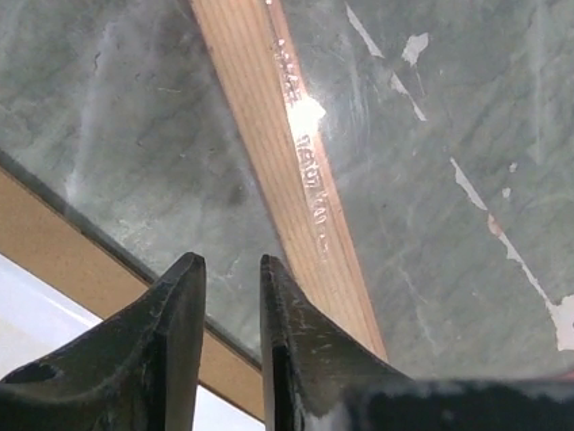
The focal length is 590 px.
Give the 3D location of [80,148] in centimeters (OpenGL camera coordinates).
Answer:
(-5.4, 1.7, -14.8)

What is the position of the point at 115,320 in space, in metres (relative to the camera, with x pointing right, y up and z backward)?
(-0.029, -0.018, -0.098)

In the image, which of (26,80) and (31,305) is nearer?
(26,80)

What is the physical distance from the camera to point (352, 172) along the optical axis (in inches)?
6.76

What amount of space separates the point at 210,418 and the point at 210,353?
0.03 meters

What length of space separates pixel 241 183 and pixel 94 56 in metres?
0.05

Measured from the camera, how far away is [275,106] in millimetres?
137

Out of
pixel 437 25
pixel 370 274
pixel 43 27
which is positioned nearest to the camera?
pixel 43 27

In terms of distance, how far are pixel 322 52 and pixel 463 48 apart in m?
0.04

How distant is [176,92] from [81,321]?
74 millimetres

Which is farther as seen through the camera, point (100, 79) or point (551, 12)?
point (551, 12)

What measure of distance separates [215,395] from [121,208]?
0.253ft

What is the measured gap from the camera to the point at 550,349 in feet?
0.76

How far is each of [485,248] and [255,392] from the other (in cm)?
9.2

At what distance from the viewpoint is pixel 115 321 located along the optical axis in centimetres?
9.7

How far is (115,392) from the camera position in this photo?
6.5 centimetres

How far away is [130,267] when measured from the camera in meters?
0.17

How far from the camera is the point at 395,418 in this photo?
0.03 metres

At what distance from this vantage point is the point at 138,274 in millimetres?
171

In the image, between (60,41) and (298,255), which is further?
(298,255)

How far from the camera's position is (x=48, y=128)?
144 mm

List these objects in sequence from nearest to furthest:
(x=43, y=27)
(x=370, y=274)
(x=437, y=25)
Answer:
(x=43, y=27), (x=437, y=25), (x=370, y=274)

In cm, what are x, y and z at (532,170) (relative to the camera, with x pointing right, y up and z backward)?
(7.7, 1.4, -18.7)
